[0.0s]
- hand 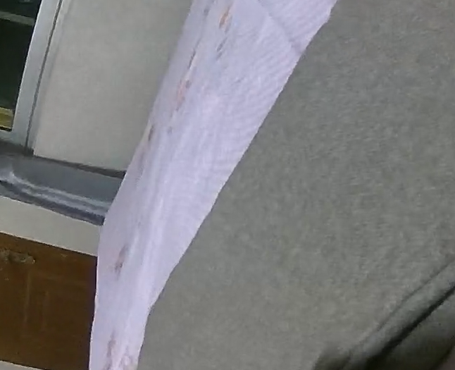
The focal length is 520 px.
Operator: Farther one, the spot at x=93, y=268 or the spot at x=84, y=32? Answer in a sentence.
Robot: Of the pair the spot at x=93, y=268 and the spot at x=84, y=32, the one farther out is the spot at x=93, y=268.
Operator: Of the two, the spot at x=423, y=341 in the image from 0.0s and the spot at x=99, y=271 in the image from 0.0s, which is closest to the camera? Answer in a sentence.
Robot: Looking at the spot at x=423, y=341 in the image from 0.0s and the spot at x=99, y=271 in the image from 0.0s, what sits nearer the lens is the spot at x=423, y=341 in the image from 0.0s.
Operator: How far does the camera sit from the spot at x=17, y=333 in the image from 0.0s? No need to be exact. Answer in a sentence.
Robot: The scene depth at the spot at x=17, y=333 in the image from 0.0s is 2.5 m.
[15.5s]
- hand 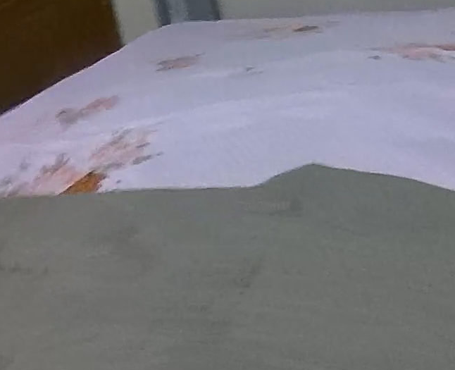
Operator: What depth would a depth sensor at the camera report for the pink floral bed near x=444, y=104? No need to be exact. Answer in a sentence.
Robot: The distance from the camera to the pink floral bed near x=444, y=104 is 0.5 m.
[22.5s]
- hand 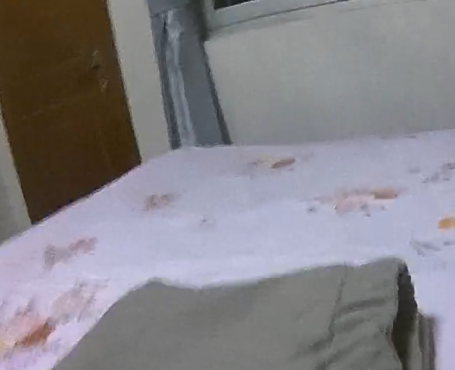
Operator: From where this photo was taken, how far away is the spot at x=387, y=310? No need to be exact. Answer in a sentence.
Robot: The photo places the spot at x=387, y=310 at a depth of 0.3 m.
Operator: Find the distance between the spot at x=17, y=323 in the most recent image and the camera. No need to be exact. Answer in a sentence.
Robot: From the lens, the spot at x=17, y=323 in the most recent image is about 0.6 m away.
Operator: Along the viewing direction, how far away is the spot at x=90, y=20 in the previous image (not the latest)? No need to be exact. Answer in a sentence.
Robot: The estimated depth of the spot at x=90, y=20 in the previous image (not the latest) from the camera is 2.1 m.
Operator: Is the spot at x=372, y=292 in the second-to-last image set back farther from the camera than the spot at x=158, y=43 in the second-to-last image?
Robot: no
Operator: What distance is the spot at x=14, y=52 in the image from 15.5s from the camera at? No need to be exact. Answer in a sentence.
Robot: The spot at x=14, y=52 in the image from 15.5s has a depth from the camera of 2.3 m.
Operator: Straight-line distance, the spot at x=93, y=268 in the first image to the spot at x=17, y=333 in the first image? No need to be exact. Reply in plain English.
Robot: Straight-line distance, the spot at x=93, y=268 in the first image to the spot at x=17, y=333 in the first image: 0.6 m.
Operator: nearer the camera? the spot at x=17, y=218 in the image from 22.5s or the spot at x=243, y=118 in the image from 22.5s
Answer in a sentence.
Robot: The nearer to the camera, of the spot at x=17, y=218 in the image from 22.5s and the spot at x=243, y=118 in the image from 22.5s, is the spot at x=243, y=118 in the image from 22.5s.
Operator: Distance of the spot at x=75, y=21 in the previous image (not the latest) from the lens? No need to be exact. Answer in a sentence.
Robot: From the lens, the spot at x=75, y=21 in the previous image (not the latest) is about 2.1 m away.
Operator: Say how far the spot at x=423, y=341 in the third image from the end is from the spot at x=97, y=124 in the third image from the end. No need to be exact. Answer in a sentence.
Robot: As the crow flies, the spot at x=423, y=341 in the third image from the end to the spot at x=97, y=124 in the third image from the end is 2.0 m.
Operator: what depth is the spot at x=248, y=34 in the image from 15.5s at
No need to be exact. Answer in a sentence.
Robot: The depth of the spot at x=248, y=34 in the image from 15.5s is 1.2 m.
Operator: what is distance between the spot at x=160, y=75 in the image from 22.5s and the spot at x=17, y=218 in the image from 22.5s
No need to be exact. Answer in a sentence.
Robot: Measured point to point, the spot at x=160, y=75 in the image from 22.5s and the spot at x=17, y=218 in the image from 22.5s are 1.3 m apart.
